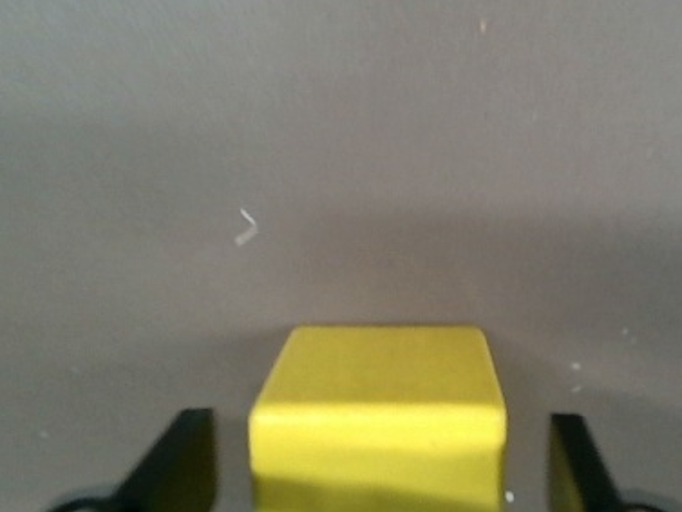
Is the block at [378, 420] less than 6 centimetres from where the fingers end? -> yes
